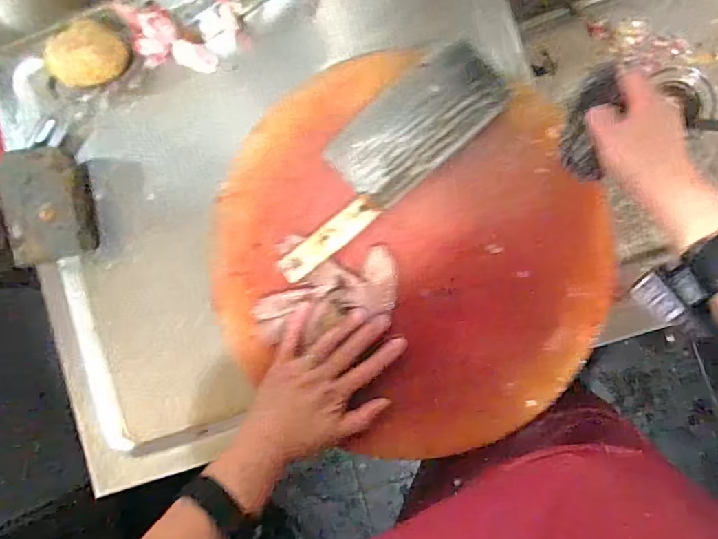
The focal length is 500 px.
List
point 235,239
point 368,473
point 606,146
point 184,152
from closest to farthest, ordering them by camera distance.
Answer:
point 606,146
point 368,473
point 235,239
point 184,152

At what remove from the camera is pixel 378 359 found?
499mm

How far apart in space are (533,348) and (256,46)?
490mm

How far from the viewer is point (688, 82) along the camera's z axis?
2.329 feet

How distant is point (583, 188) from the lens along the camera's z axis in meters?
0.475

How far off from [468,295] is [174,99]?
0.420 m

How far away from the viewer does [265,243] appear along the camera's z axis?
53.9cm

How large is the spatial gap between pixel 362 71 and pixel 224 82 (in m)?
0.185

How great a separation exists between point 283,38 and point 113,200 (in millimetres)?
290

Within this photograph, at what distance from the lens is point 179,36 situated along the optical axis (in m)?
0.610

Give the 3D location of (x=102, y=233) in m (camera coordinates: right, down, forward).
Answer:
(-0.307, -0.044, 0.637)

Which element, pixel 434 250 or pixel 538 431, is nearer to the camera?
pixel 434 250

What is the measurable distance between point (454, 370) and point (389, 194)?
0.627 ft

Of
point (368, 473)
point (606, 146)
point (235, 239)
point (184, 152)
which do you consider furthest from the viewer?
point (184, 152)

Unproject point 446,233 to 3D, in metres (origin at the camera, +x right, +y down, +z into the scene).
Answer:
(0.091, -0.037, 0.504)

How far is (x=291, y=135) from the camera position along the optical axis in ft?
1.815

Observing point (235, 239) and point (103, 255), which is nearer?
point (235, 239)

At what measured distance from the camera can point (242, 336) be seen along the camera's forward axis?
538 mm

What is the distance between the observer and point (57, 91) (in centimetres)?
64.4

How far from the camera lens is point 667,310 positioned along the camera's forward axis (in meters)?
0.369

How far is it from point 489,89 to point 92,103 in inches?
19.47

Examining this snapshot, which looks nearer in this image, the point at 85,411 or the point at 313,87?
the point at 313,87

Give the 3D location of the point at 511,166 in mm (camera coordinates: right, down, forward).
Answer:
(155, -104, 490)
